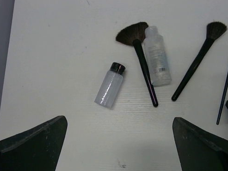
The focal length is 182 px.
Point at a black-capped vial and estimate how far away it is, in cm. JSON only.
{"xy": [109, 84], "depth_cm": 35.3}
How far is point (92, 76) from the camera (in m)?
0.39
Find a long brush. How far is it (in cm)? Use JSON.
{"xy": [196, 63], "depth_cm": 36.0}
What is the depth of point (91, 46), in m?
0.40
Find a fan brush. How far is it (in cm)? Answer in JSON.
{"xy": [139, 54], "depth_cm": 37.9}
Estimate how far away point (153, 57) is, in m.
0.35
